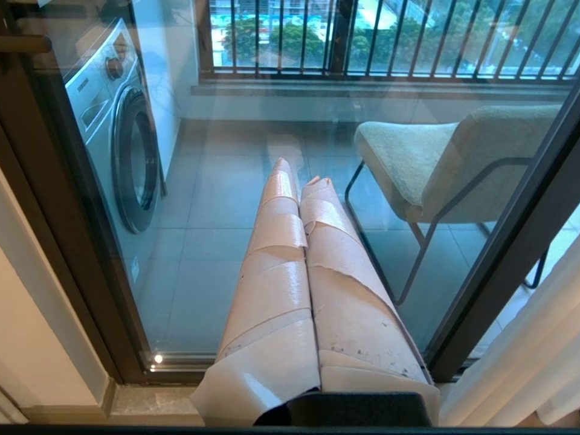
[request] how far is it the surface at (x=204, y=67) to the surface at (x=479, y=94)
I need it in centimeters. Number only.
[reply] 41.8
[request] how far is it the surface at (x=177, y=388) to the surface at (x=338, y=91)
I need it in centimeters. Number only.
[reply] 94.8
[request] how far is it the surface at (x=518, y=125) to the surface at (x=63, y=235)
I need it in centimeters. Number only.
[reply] 80.5
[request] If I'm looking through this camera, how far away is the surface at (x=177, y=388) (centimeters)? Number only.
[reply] 111.7
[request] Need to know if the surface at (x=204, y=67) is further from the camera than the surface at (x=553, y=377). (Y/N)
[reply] N
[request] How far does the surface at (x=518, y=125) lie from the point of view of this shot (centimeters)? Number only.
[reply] 65.9
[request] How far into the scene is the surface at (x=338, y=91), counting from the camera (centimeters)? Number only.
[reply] 60.5
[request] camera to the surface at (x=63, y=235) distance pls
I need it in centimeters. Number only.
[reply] 68.9
